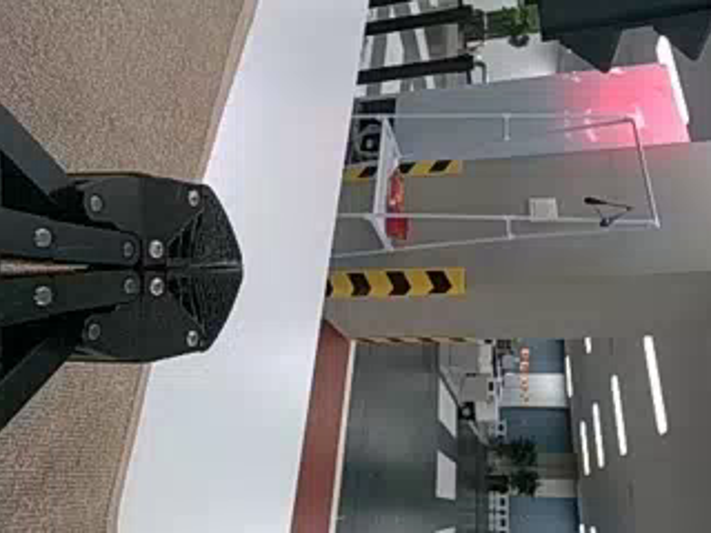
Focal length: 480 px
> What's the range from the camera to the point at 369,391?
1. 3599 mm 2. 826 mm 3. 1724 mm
1
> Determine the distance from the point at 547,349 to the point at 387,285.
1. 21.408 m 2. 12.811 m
2
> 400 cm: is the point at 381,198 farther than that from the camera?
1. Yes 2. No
2
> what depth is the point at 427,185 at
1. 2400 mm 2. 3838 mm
1
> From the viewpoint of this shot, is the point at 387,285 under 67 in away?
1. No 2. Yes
1
